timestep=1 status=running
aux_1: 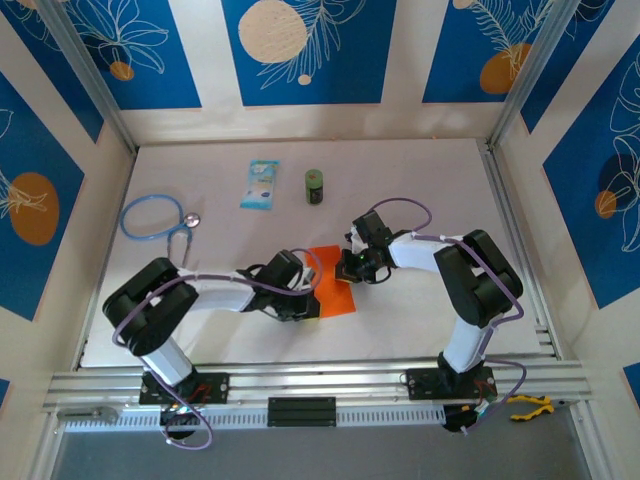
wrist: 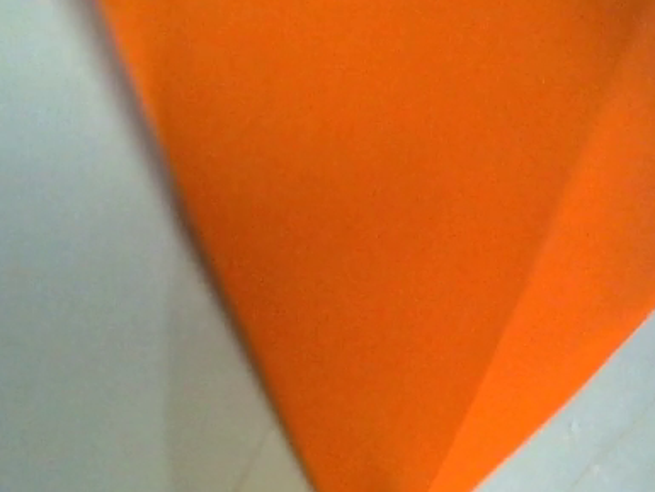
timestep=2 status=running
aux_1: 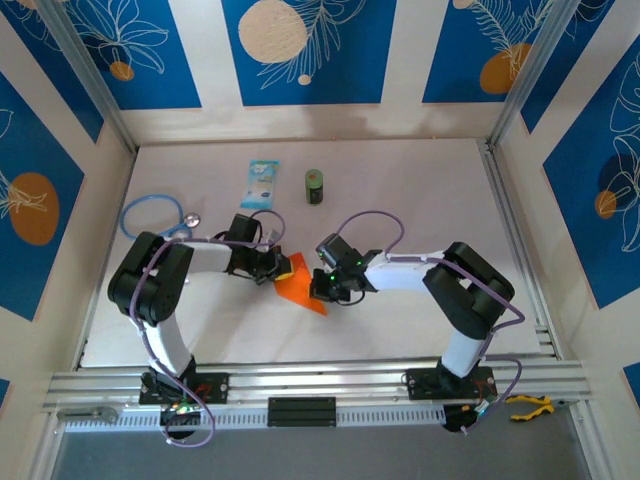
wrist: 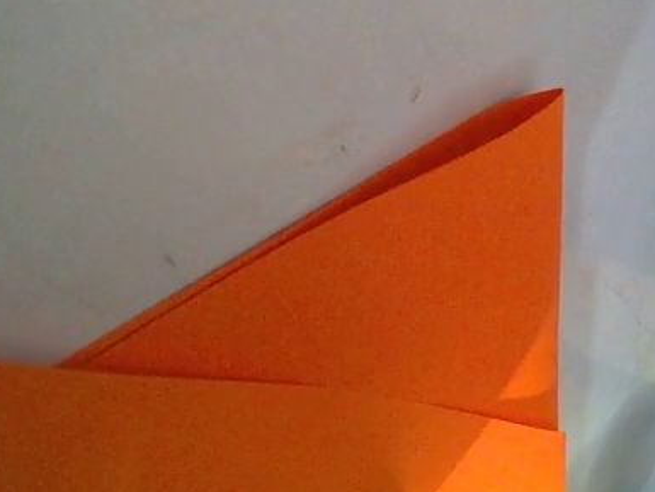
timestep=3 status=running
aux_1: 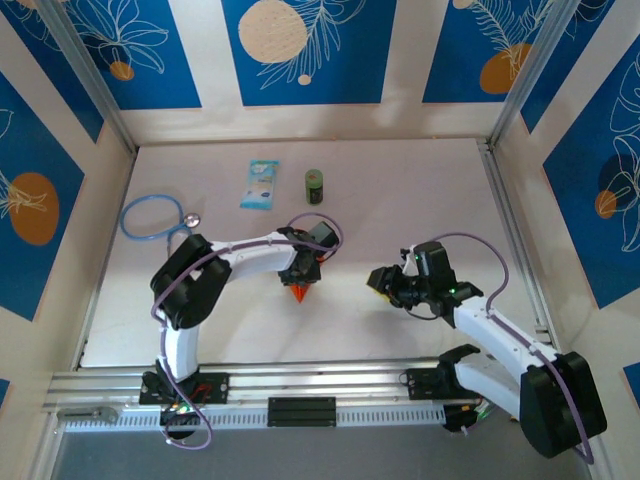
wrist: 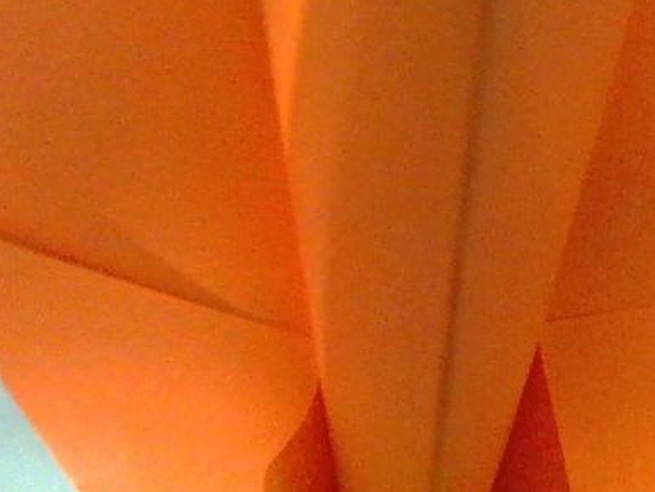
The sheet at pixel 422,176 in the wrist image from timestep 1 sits 3 inches from the camera.
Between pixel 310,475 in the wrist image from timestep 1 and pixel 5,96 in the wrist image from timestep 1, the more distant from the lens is pixel 310,475 in the wrist image from timestep 1.
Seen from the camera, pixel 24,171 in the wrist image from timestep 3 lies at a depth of 3 inches.
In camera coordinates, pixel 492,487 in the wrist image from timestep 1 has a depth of 4 inches.
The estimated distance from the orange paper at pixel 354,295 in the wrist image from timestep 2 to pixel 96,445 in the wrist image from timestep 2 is 1 inch.
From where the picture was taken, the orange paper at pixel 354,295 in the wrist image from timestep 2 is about 3 inches away.
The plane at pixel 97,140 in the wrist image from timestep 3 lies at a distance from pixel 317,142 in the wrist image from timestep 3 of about 1 inch.
